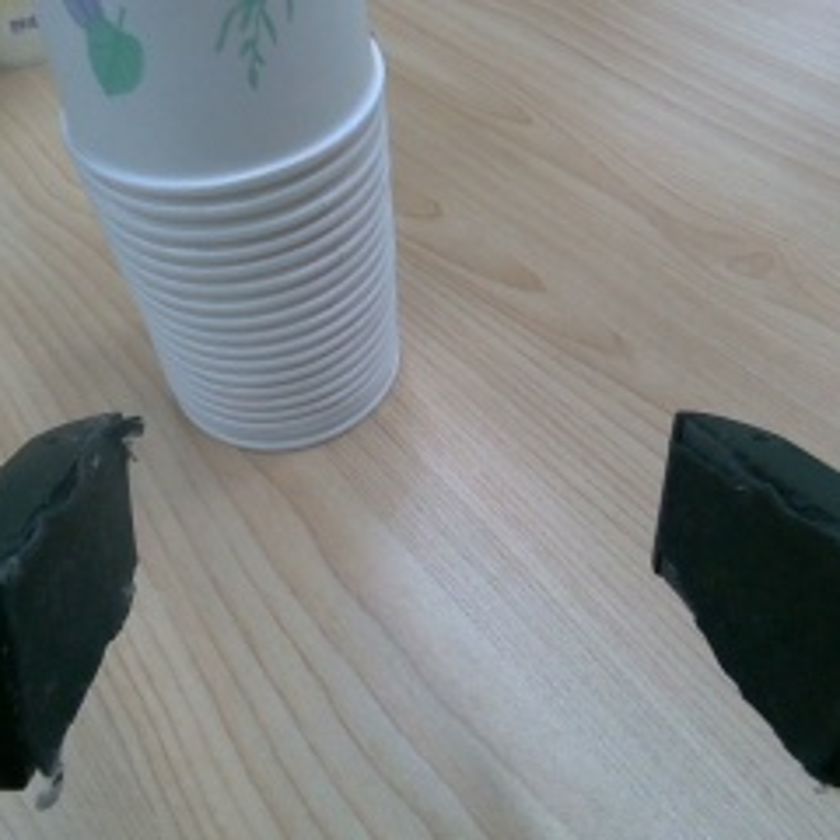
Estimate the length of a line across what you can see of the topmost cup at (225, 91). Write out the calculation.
Actual span ≈ 6.0 cm
Endpoints: (61, 91), (365, 91)
Span in pixels = 365 − 61 = 304 px
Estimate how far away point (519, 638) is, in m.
0.18
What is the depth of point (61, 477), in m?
0.08
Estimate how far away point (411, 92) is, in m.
0.32
